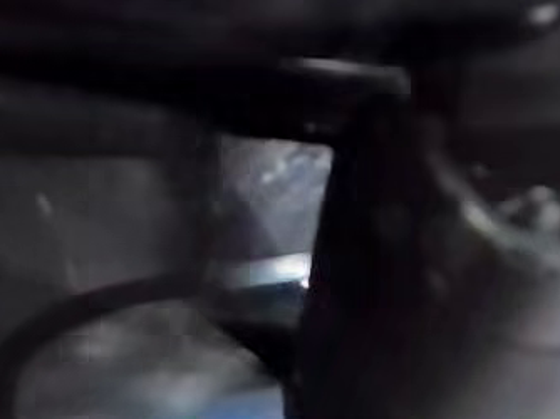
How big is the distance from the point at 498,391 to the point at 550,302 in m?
0.012

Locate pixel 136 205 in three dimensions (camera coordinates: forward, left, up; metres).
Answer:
(0.074, 0.022, 0.000)

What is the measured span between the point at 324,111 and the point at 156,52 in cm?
2.4

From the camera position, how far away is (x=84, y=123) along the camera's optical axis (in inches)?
2.72

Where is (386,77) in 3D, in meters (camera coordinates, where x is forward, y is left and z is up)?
(0.064, -0.013, 0.016)

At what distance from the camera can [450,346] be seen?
54 millimetres

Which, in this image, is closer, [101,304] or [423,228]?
[423,228]

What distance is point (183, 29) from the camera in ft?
0.185

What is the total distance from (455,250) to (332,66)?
30 millimetres

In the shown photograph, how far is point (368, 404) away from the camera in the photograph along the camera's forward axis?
2.54 inches

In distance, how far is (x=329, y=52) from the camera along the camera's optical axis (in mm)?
62

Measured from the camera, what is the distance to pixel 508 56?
0.057 meters

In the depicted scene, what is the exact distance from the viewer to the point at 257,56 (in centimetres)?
6.2

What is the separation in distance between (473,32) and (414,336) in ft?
0.109

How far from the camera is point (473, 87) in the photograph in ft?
0.183

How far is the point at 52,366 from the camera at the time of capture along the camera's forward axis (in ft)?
0.244

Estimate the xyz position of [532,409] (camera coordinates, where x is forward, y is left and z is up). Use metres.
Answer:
(0.053, -0.024, -0.020)

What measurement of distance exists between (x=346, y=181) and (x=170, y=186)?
0.027m

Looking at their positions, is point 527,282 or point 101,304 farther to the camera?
point 101,304

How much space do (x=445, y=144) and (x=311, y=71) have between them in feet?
0.074

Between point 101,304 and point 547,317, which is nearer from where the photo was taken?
point 547,317
